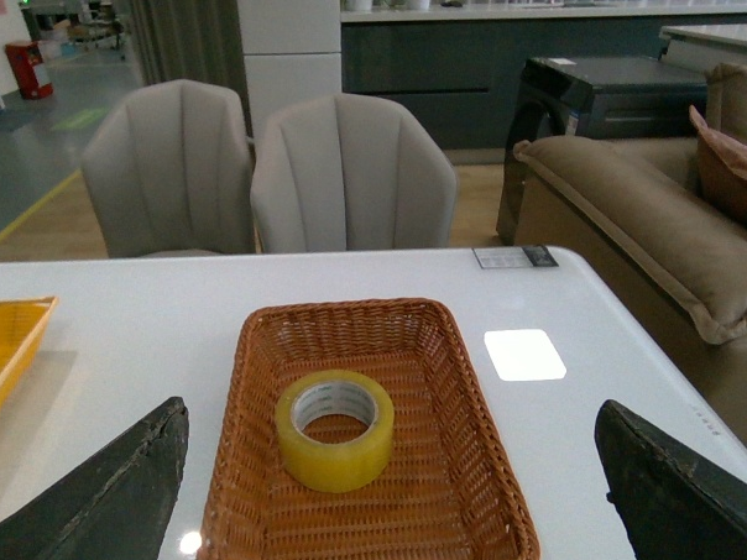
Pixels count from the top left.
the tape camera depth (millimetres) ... 429
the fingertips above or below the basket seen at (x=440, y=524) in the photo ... above
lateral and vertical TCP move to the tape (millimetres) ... 12 to the left, 270 down
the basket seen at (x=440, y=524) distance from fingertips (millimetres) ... 374
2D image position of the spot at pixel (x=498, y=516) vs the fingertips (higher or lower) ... lower
